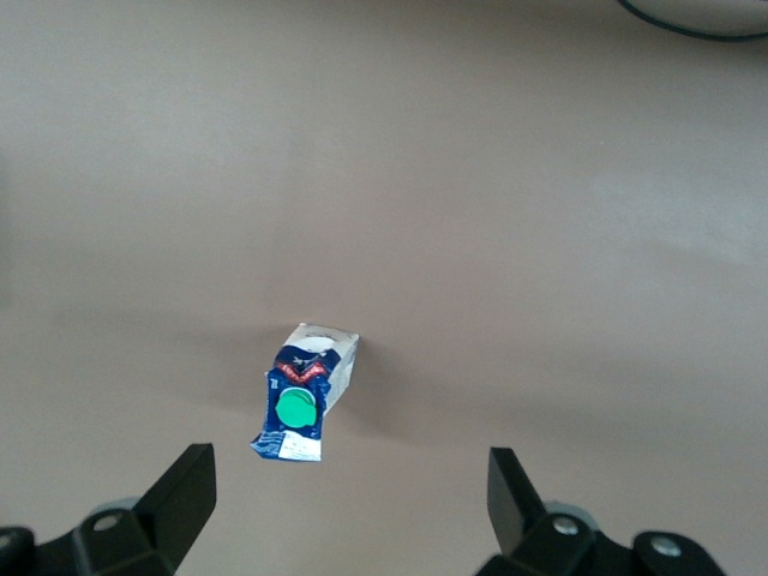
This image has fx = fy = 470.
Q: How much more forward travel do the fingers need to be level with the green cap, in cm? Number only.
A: 22.7
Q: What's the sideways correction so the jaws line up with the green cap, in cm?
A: left 6.4
